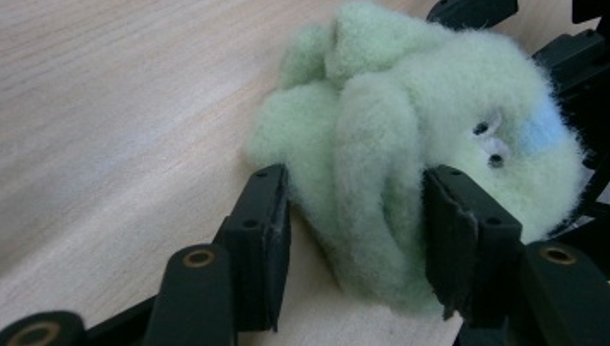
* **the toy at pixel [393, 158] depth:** 7.9 cm.
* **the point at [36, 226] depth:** 8.9 cm.
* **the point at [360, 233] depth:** 8.4 cm.
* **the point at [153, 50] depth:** 11.7 cm.
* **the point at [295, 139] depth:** 9.6 cm.
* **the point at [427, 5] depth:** 18.7 cm.
